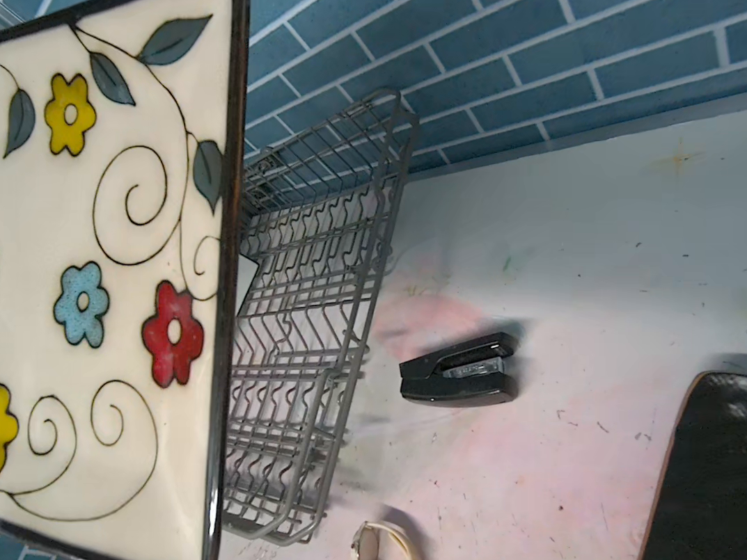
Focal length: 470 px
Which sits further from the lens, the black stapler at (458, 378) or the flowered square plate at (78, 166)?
black stapler
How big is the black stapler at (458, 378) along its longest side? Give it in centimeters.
8.9
